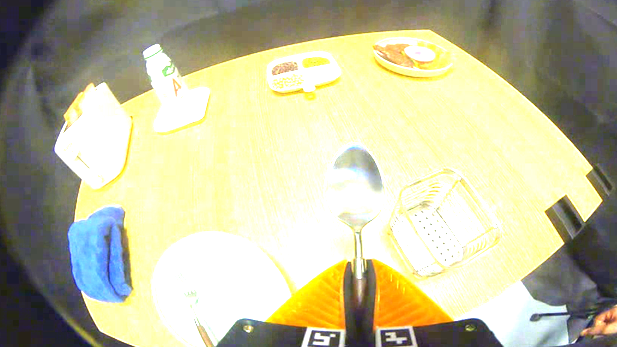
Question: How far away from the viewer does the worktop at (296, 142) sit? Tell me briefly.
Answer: 38.8 cm.

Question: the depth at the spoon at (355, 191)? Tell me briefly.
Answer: Roughly 15.0 cm from the viewpoint.

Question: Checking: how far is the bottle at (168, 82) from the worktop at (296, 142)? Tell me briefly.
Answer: About 29.4 cm.

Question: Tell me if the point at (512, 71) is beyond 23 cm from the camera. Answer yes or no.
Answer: yes

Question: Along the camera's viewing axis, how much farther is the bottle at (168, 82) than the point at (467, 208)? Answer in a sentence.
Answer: The bottle at (168, 82) sits 12.5 cm further back.

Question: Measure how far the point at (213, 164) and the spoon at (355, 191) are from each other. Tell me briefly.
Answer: Straight line: 30.5 cm.

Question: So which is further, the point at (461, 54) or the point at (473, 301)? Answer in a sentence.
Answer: I think the point at (461, 54).

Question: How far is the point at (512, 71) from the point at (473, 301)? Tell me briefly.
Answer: Approximately 78.0 cm.

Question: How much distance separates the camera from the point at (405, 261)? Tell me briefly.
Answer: Somewhere near 25.3 cm.

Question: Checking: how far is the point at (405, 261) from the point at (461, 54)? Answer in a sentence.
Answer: The distance is about 61.7 cm.

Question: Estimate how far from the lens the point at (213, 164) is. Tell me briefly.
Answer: Close to 38.9 cm.

